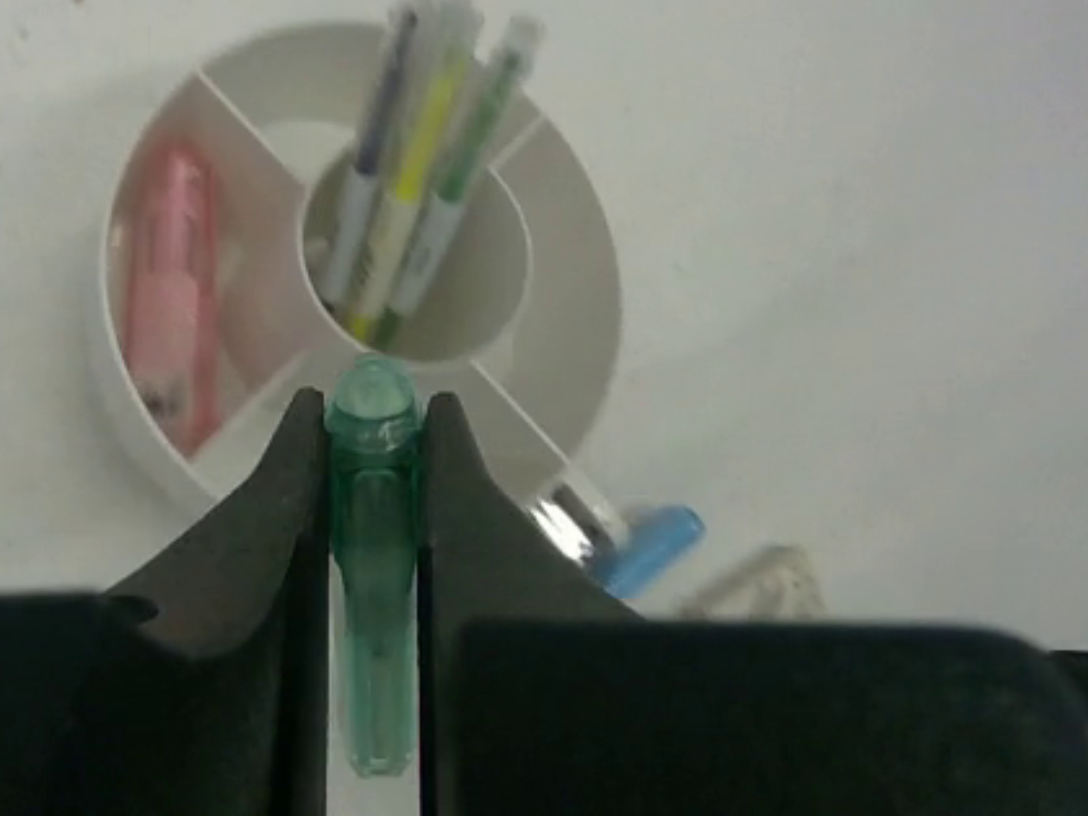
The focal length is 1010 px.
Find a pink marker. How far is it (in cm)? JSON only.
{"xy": [172, 338], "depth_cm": 25.4}
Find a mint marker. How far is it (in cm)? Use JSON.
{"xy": [464, 159], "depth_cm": 24.0}
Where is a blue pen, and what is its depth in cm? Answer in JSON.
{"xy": [361, 182], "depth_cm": 24.1}
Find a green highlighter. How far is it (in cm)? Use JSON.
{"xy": [374, 418], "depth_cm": 13.6}
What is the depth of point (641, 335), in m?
0.402
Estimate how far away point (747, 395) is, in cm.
41.4
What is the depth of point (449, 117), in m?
0.228
